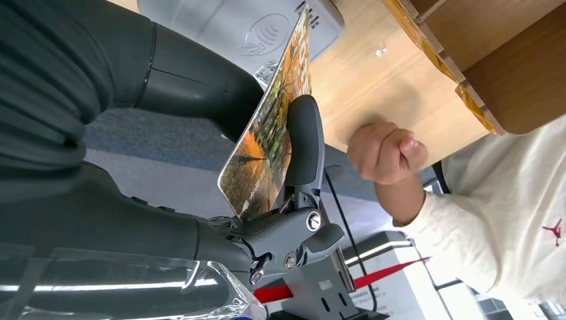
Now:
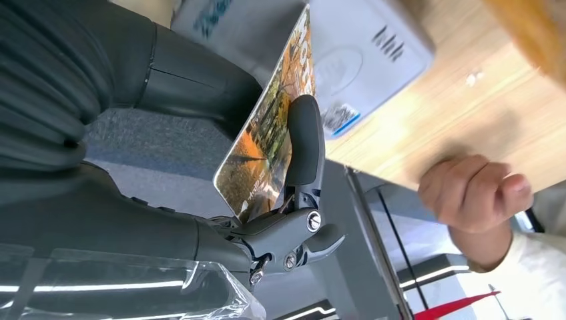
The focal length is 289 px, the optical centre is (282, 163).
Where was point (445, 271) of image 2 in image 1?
[384, 246]
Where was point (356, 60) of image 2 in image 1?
[284, 26]
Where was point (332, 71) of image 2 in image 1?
[266, 33]
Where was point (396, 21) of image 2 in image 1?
out of view
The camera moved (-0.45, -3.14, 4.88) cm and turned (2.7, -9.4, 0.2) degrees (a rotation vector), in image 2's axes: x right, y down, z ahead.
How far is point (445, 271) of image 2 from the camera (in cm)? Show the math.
Same point in image 1: (384, 246)
Lens distortion: small
With the camera's turn undone = (384, 246) rotated by (-2.7, 9.4, -0.2) degrees = (444, 268)
Parallax in y = 268 - 271 = -3 px, too small to triangulate
Depth by eye ≈ 433.5 cm
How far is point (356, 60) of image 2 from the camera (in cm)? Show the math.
Same point in image 1: (284, 26)
Lens distortion: small
With the camera's turn undone = (284, 26) rotated by (-2.7, 9.4, -0.2) degrees = (331, 40)
Parallax in x = 331 - 356 = -25 px
Pixels from centre = 331 - 282 = 49 px
Depth = (focal length × move right - pixels from centre × move ahead) / parallax = (289 × (-0.45) - 49 × 4.88) / (-25) = (-130.05 - 239.12) / (-25) = -369.17 / (-25) = 14.8 cm
